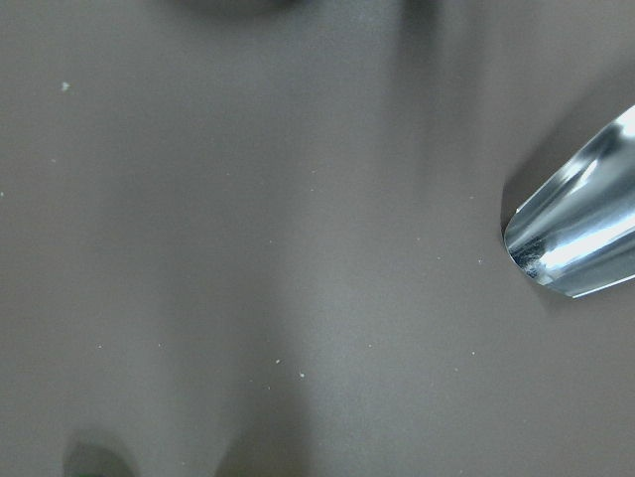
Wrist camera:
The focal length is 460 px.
Q1. Give me the range from the camera to the metal scoop @ <575, 239>. [inches]
A1. About 11.3 inches.

Q2. Estimate depth: the spot at <190, 95>. [inches]
A2. About 11.7 inches.

Q3. Is the spot at <324, 438> in excess of 20 inches from the lens? Reply YES or NO.
A3. NO.

